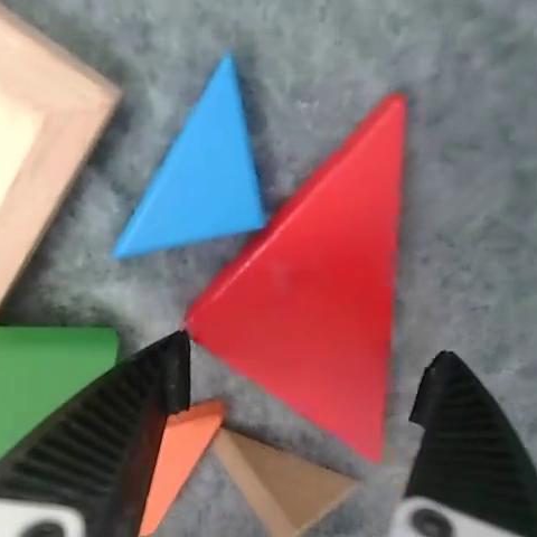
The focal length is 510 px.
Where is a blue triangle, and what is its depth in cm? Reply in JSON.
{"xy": [194, 180], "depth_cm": 10.1}
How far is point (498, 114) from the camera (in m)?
0.104
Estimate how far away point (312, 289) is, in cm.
11.2
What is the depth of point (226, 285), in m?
0.112
